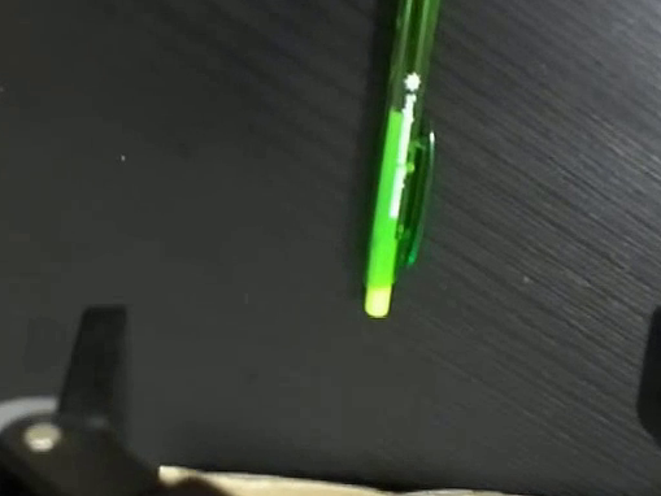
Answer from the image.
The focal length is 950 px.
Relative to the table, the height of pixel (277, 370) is 0.0 cm.
